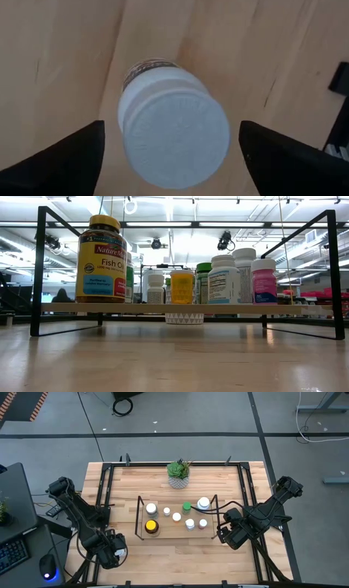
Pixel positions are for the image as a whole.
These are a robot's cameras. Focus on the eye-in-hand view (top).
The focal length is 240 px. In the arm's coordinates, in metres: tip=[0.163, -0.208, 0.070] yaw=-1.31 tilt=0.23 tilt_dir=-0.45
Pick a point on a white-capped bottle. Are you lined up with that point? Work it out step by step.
White-capped bottle: at (172, 131)
Going straight down, the gripper lands at: (175, 132)
Offset right in the picture ≈ -0.005 m
Offset up in the picture ≈ 0.006 m
Picture right, in the arm's axes = (cos(yaw), sin(yaw)) = (cos(-1.31), sin(-1.31)) = (0.258, -0.966)
Picture up, in the arm's axes = (-sin(yaw), cos(yaw)) = (0.966, 0.258)
Move = offset right × picture right + offset up × picture up = -0.005 × (0.258, -0.966) + 0.006 × (0.966, 0.258) = (0.005, 0.006) m
Goal = tip + move = (0.163, -0.208) + (0.005, 0.006) = (0.168, -0.202) m
Distance to move = √(0.005² + 0.006²) = 0.008 m
Lined up (within 0.02 m)? 0.008 < 0.02, so yes
